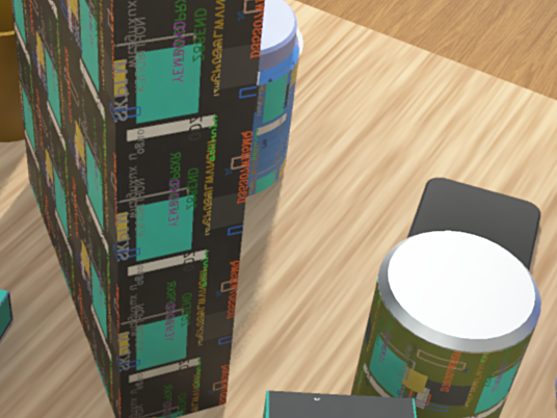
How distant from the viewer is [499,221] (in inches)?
25.68

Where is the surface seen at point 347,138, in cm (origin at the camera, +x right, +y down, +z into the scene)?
(4.7, -4.8, 71.4)

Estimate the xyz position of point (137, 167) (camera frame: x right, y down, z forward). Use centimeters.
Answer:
(-5.5, -1.6, 40.5)

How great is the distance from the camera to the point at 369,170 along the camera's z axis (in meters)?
0.691

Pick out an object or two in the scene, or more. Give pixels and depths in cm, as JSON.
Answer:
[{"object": "can", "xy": [448, 341], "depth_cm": 44.1}]

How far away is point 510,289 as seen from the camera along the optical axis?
1.526ft

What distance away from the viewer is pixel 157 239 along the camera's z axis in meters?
0.436

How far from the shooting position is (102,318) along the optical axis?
0.500 meters

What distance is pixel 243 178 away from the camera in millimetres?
432

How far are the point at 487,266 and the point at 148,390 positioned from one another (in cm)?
17.4

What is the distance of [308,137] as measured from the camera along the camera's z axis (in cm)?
71.0

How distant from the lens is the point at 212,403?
53.3cm
